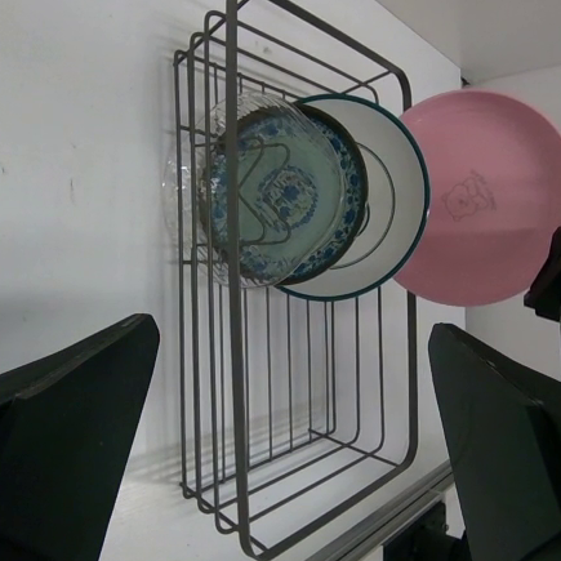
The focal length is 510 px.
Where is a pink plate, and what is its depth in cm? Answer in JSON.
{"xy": [501, 164], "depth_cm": 46.7}
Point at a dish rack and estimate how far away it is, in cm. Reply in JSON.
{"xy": [298, 390], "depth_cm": 55.1}
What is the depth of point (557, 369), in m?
0.90
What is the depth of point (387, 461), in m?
0.65
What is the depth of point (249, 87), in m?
0.50
